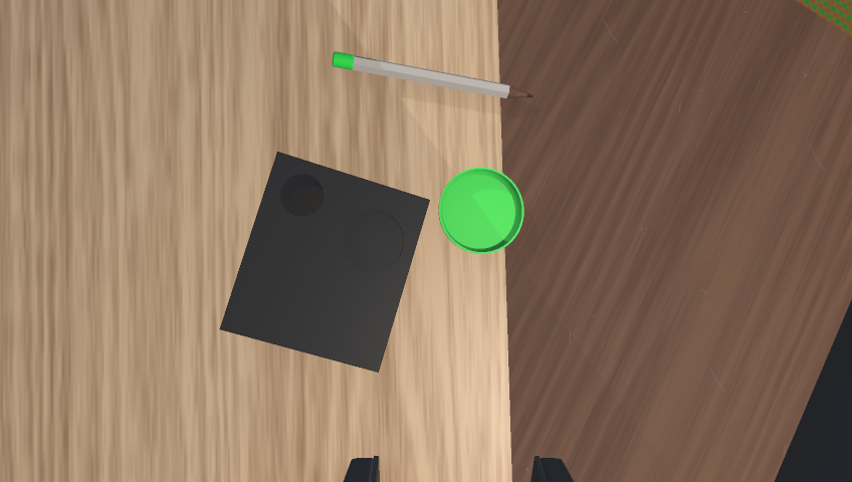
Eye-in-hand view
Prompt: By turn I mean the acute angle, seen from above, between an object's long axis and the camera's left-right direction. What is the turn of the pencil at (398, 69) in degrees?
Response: 8

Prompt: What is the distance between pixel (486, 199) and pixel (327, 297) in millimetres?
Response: 140

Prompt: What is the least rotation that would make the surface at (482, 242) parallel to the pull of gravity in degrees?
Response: 89

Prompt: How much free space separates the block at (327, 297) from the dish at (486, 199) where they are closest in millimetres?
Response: 14

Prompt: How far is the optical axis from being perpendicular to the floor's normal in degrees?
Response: 82

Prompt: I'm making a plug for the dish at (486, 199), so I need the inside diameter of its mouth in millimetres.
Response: 58

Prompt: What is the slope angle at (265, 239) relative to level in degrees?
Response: 0

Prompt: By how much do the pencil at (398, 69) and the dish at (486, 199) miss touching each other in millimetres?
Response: 53

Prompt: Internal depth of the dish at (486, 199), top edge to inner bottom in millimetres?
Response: 7

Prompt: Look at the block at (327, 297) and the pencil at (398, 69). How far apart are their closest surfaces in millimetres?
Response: 77

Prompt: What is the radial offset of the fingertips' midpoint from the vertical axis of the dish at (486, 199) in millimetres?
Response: 106

